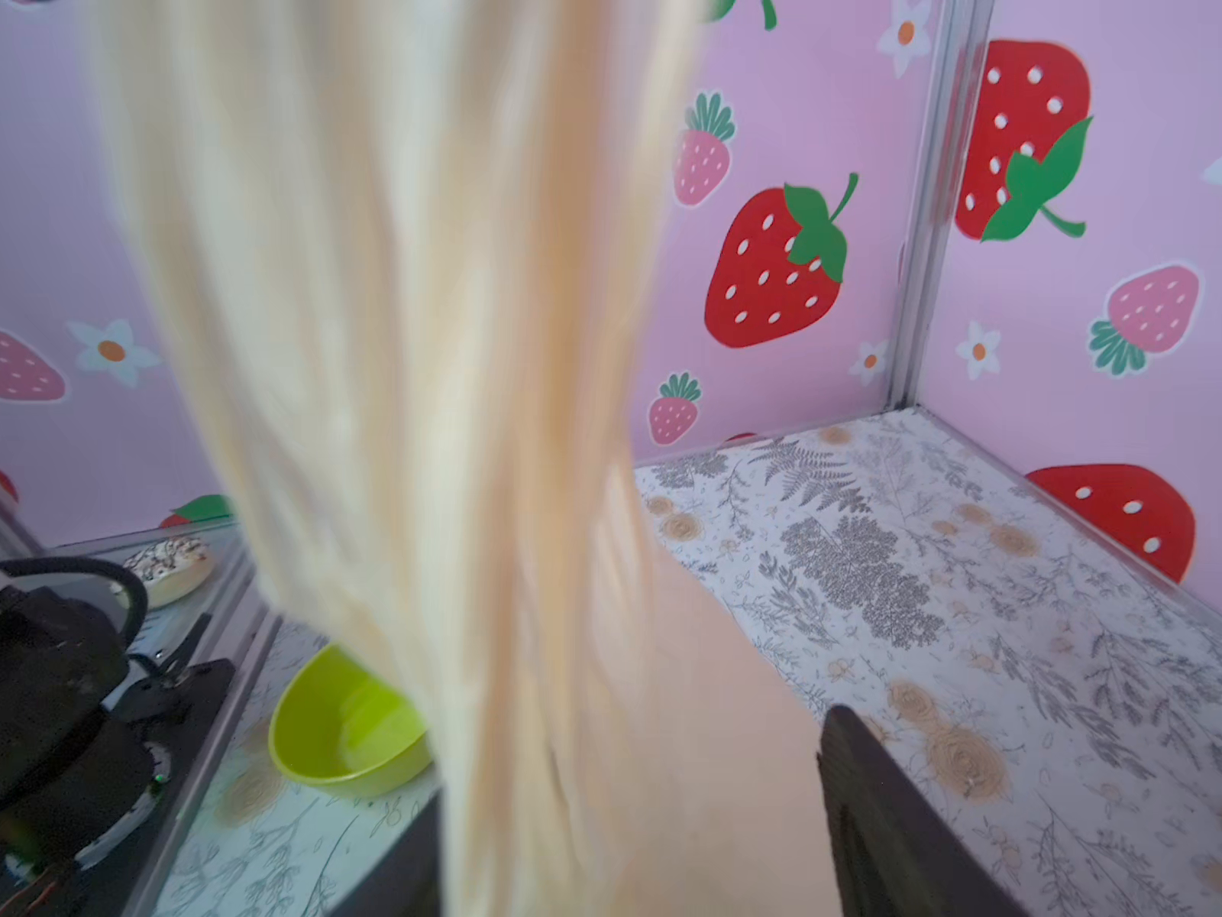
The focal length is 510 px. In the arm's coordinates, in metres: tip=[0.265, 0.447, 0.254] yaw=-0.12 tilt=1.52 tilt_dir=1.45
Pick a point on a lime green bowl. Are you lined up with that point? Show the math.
Lime green bowl: pixel (345, 740)
Where the gripper would land, going straight down: below the picture
Offset right in the picture ≈ -0.226 m
Offset up in the picture ≈ 0.156 m
Picture right, in the arm's axes = (cos(yaw), sin(yaw)) = (cos(-0.12), sin(-0.12)) = (0.993, -0.120)
Picture up, in the arm's axes = (-sin(yaw), cos(yaw)) = (0.120, 0.993)
Move = offset right × picture right + offset up × picture up = -0.226 × (0.993, -0.120) + 0.156 × (0.120, 0.993) = (-0.206, 0.182) m
New position = tip + move = (0.265, 0.447) + (-0.206, 0.182) = (0.059, 0.629) m
Length of the move = √((-0.206)² + 0.182²) = 0.275 m
Lined up (within 0.02 m)? 0.275 ≥ 0.02, so no
